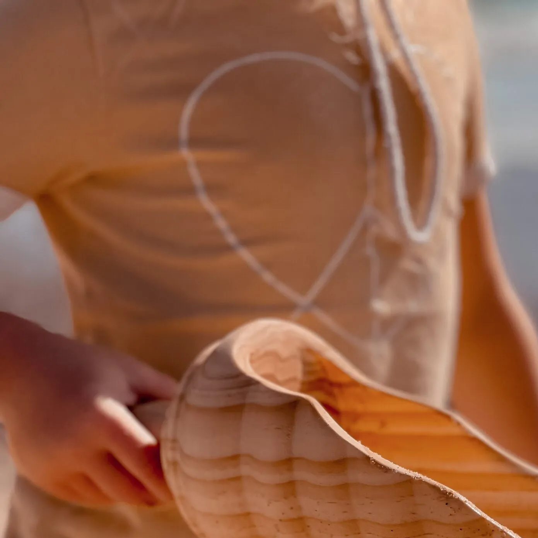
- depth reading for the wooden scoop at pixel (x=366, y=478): 73.7 cm
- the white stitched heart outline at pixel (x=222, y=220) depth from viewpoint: 86.8 cm
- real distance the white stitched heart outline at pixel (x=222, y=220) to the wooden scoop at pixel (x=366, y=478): 18.6 cm
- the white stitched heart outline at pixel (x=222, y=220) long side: 12.8 cm
